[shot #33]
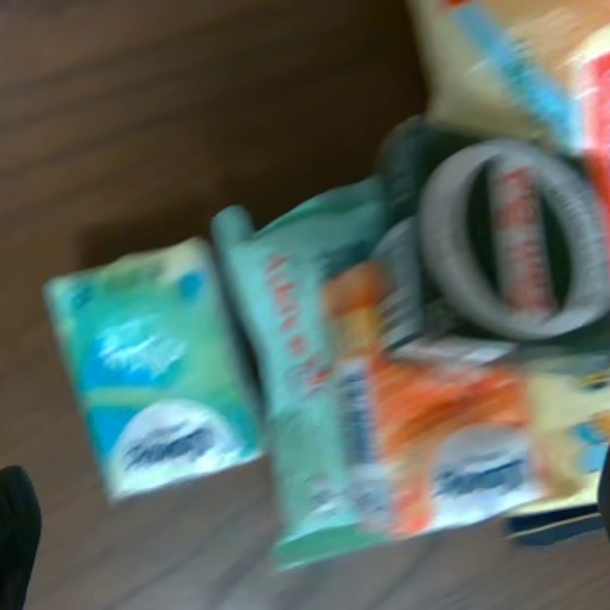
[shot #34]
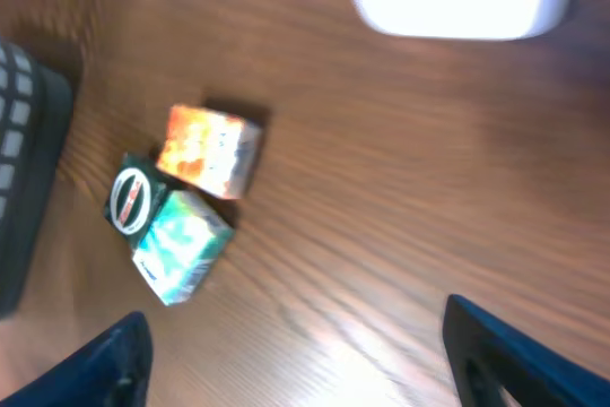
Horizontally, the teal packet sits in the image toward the left.
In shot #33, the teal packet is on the left.
